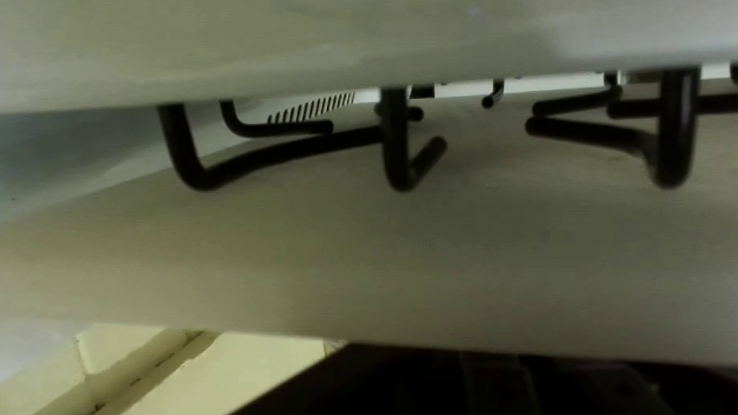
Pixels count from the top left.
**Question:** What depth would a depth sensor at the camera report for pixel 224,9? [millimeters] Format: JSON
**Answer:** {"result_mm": 98}

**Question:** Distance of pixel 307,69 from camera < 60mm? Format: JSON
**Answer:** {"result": false}

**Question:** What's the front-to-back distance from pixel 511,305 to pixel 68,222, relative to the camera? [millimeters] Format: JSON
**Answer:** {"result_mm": 48}

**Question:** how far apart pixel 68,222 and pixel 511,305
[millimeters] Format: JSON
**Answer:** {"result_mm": 104}

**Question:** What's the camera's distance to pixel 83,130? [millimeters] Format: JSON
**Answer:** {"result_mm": 223}

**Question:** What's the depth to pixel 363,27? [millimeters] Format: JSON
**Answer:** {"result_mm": 92}

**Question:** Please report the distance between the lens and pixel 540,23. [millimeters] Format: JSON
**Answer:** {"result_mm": 84}

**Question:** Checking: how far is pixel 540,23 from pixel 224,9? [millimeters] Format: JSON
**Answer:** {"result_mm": 50}

